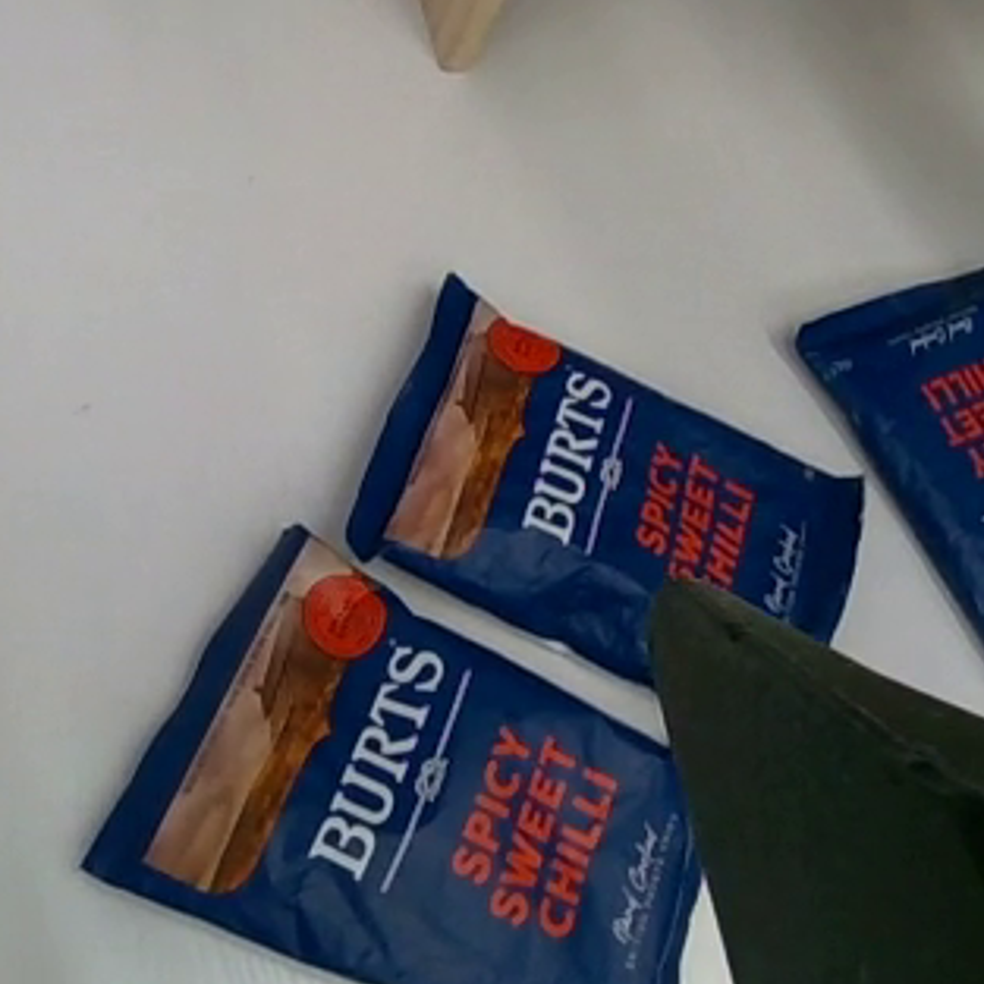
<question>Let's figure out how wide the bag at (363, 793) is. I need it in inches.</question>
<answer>4.4 in</answer>
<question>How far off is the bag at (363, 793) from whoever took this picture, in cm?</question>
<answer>39.0 cm</answer>
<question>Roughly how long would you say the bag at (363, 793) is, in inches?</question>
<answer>7.3 in</answer>
